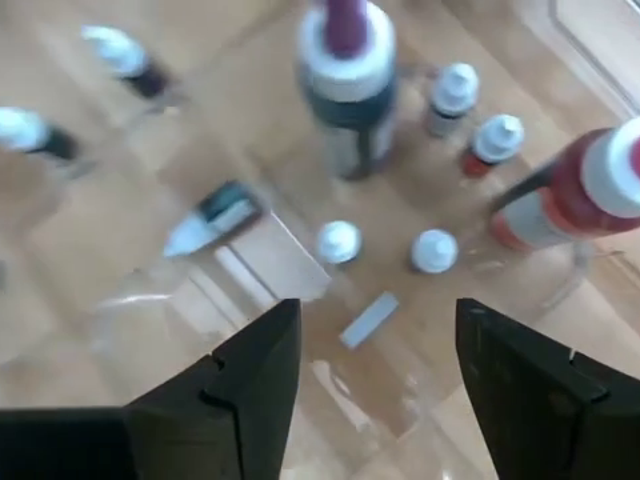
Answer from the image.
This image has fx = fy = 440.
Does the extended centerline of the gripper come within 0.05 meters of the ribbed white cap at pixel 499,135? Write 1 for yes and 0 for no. 0
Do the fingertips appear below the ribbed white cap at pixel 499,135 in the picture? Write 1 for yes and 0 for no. 1
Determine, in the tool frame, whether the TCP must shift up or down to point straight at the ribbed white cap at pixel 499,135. Up
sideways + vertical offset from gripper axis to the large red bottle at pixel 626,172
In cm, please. 6.9 centimeters right, 3.1 centimeters up
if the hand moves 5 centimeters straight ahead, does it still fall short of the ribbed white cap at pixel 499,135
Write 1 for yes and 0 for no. 1
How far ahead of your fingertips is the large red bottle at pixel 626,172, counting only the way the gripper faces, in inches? About 1.0 inches
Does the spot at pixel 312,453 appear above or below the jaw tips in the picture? Below
